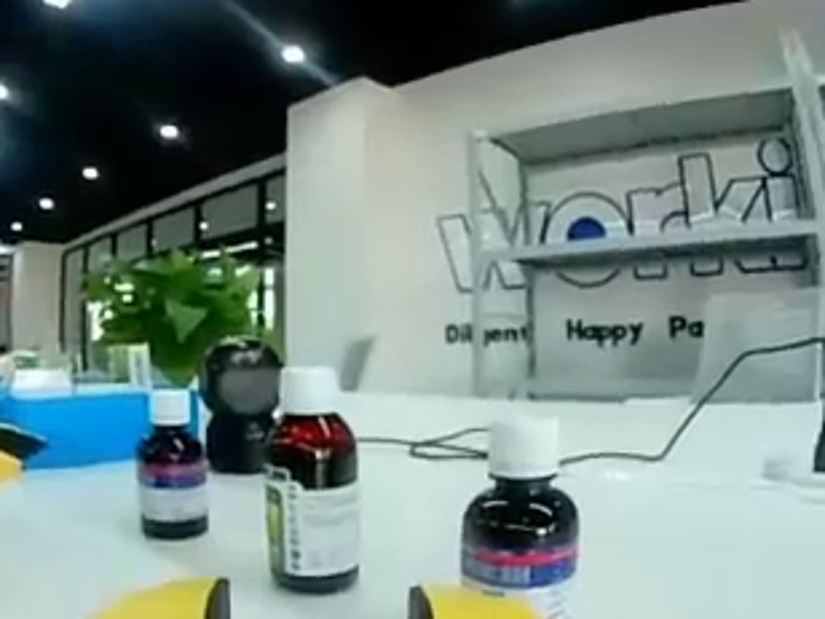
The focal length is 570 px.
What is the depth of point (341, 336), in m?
3.425
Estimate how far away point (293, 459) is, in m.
0.268
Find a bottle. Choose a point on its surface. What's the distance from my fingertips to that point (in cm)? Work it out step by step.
Where the fingertips would meet: at (386, 546), depth ≈ 12.8 cm
Bottle: at (312, 446), depth ≈ 27.0 cm
Ahead = object depth − fingertip depth = 27.0 − 12.8 = 14.2 cm
Right of the fingertips ≈ -2.4 cm
Down from the fingertips ≈ 0.8 cm
Distance = √(ahead² + right² + down²) = √(14.2² + (-2.4)² + 0.8²) = 14.4 cm
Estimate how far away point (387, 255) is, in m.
3.407
